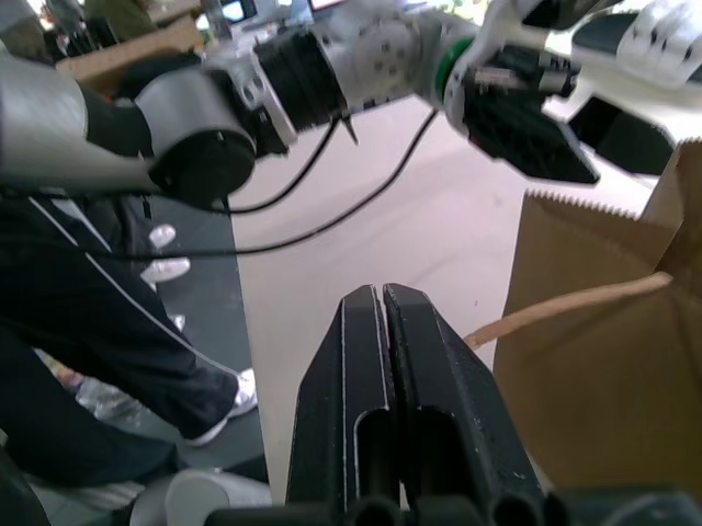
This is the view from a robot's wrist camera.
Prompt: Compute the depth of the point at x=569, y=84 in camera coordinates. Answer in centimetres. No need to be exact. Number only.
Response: 23

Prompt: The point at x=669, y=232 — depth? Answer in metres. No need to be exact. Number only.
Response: 0.14

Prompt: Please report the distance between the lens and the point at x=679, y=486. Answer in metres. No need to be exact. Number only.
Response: 0.14

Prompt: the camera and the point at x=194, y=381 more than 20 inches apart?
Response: Yes

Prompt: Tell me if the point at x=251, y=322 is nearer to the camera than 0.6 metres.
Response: Yes

